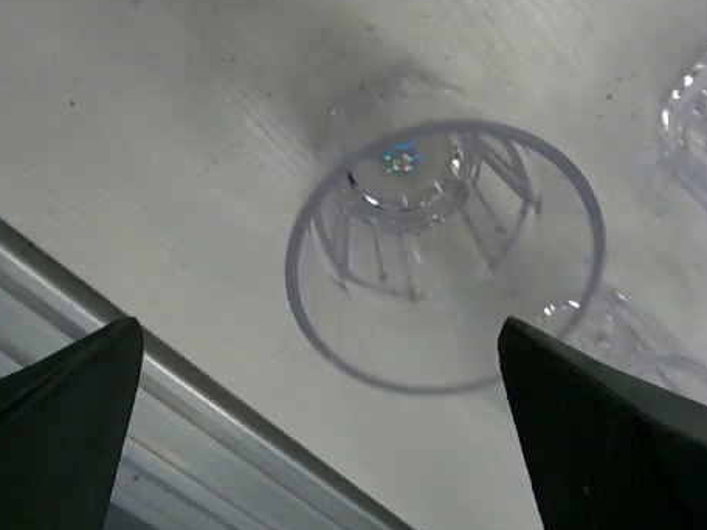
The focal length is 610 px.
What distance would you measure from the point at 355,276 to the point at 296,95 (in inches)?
3.23

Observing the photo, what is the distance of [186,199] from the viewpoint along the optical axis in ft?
0.78

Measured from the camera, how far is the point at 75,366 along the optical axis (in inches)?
4.20

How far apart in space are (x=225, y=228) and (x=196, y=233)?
0.01 meters

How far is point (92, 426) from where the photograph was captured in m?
0.12

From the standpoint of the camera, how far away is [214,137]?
22.5 cm

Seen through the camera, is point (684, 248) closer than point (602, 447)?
No

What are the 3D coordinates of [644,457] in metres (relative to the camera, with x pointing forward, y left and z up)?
(0.084, -0.039, -0.026)

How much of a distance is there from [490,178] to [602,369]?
0.15 metres

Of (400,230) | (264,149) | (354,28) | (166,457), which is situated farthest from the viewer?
(166,457)

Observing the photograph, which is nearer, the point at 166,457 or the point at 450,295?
the point at 450,295

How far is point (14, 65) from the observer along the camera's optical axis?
0.21 metres

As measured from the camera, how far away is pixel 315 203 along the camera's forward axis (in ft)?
0.79

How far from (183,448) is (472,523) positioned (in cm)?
16.9

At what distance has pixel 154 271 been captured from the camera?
0.25m

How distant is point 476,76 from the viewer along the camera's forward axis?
0.22 meters

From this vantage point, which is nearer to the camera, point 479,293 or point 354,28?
point 354,28

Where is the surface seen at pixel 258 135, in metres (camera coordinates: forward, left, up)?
(0.226, 0.036, 0.049)

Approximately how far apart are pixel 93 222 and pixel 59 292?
0.04 m

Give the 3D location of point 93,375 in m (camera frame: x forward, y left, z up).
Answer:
(0.115, 0.050, -0.021)

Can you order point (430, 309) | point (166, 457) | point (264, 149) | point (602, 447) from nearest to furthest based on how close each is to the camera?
point (602, 447), point (264, 149), point (430, 309), point (166, 457)

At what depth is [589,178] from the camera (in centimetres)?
24.4

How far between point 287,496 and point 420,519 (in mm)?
79
